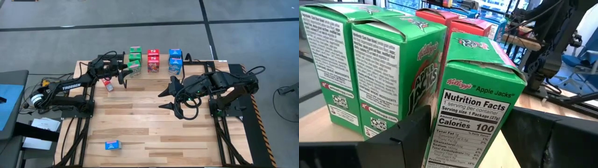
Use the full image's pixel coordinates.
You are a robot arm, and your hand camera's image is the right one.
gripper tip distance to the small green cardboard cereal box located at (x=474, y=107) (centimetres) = 3.1
